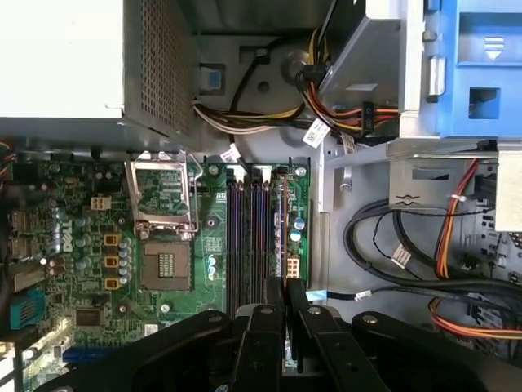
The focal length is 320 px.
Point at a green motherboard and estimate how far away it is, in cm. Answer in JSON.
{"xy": [117, 285], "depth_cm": 26.5}
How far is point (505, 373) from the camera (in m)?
0.08
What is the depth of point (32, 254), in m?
0.27
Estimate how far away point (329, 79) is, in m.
0.20
